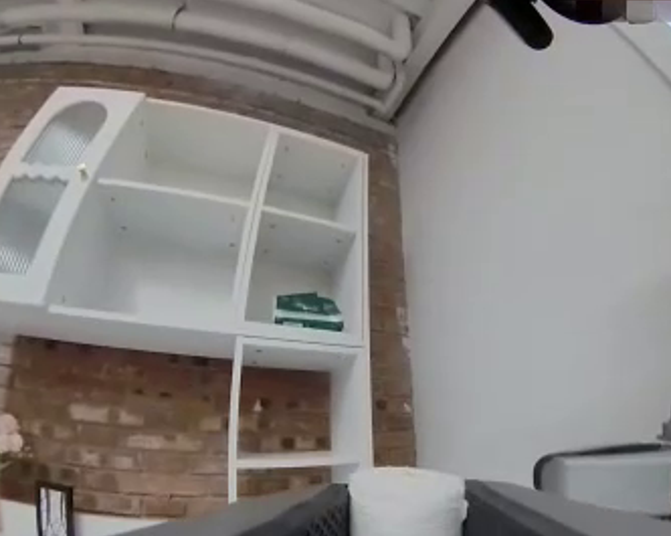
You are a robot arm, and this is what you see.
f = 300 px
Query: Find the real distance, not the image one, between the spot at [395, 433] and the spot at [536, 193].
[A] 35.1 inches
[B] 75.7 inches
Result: [A] 35.1 inches
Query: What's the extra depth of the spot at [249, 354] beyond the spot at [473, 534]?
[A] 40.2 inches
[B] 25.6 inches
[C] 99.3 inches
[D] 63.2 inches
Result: [B] 25.6 inches
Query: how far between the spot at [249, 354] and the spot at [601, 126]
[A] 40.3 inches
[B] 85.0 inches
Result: [A] 40.3 inches
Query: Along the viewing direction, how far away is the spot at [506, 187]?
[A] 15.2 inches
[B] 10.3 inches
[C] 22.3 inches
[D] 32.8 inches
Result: [D] 32.8 inches
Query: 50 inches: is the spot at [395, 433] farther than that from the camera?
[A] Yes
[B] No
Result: [B] No
